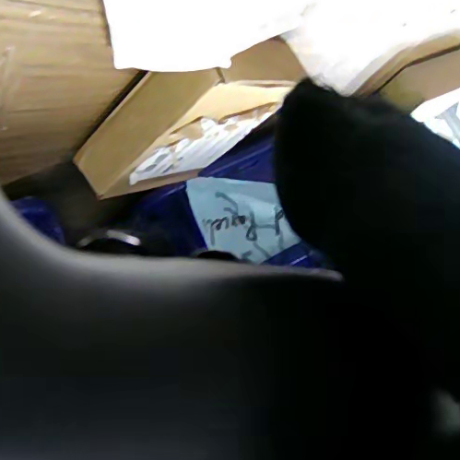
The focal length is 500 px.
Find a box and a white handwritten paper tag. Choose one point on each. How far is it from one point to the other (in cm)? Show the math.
Box: pixel (188, 113), depth: about 25.0 cm
White handwritten paper tag: pixel (237, 210), depth: about 45.1 cm
Difference in the image plane: about 6.9 cm
Depth difference = 45.1 - 25.0 = 20.1 cm
Straight-line distance = sqrt(difference in the image plane^2 + depth difference^2) = sqrt(6.9^2 + 20.1^2) = 21.3 cm
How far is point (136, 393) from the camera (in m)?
0.053
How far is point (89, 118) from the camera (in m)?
0.270
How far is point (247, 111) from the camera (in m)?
0.291
